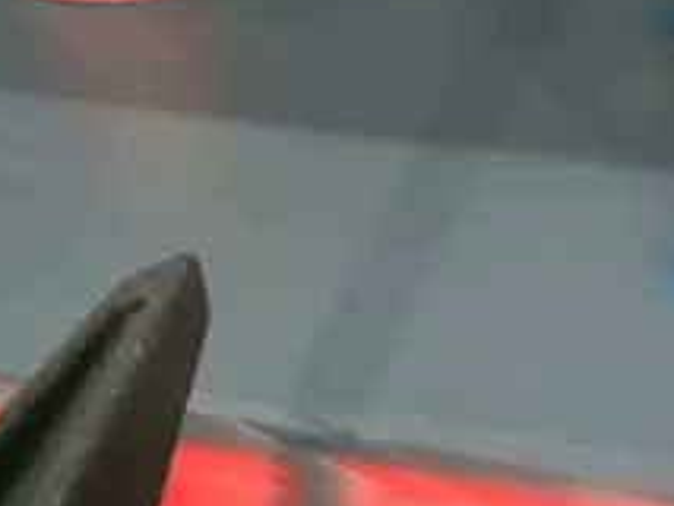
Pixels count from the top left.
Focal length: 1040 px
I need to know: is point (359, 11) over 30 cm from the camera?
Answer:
Yes
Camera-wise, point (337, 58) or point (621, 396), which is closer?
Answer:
Point (621, 396) is closer to the camera.
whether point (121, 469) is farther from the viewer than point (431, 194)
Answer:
No
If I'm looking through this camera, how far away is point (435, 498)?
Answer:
About 25.5 cm.
